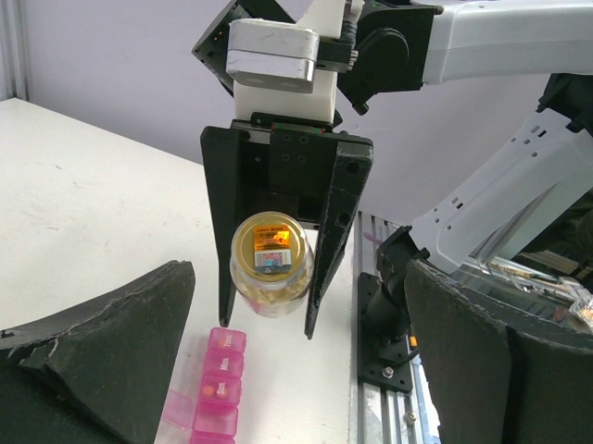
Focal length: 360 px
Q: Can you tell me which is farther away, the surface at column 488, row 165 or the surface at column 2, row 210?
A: The surface at column 2, row 210
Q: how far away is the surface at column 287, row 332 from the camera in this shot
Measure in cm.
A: ~45.4 cm
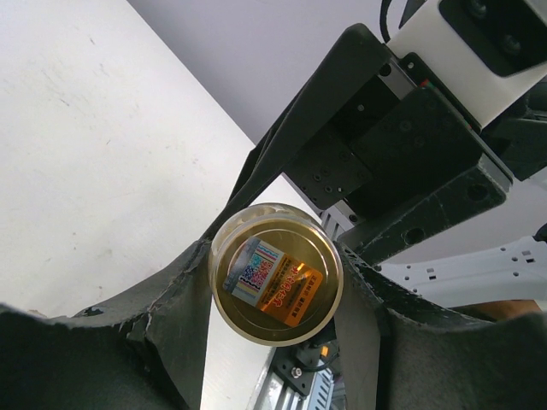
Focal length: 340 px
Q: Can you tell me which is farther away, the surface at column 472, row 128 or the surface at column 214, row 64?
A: The surface at column 214, row 64
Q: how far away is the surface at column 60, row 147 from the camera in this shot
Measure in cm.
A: ~38.2 cm
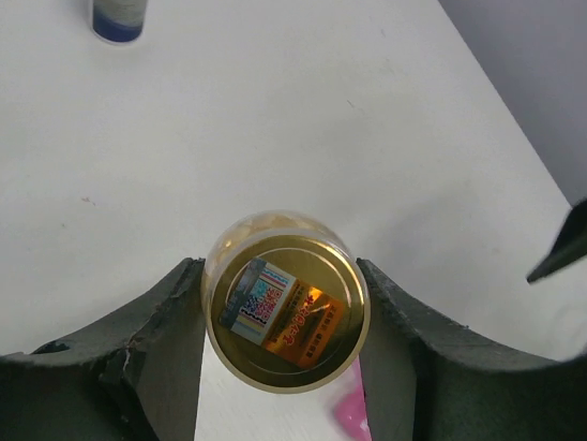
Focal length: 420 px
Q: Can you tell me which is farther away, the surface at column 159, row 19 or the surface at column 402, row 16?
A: The surface at column 402, row 16
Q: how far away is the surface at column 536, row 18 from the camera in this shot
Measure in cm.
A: ~61.9 cm
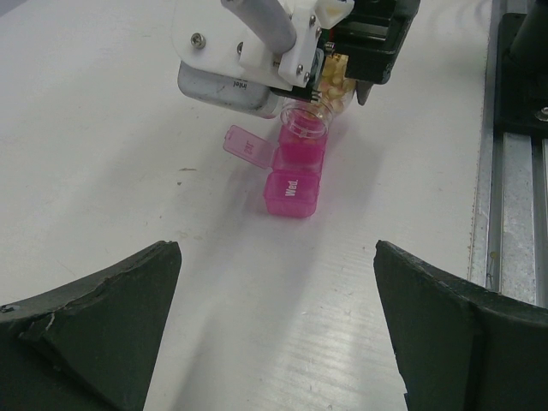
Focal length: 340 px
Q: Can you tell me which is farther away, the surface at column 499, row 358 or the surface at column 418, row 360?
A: The surface at column 418, row 360
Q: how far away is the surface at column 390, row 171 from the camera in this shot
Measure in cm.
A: ~27.5 cm
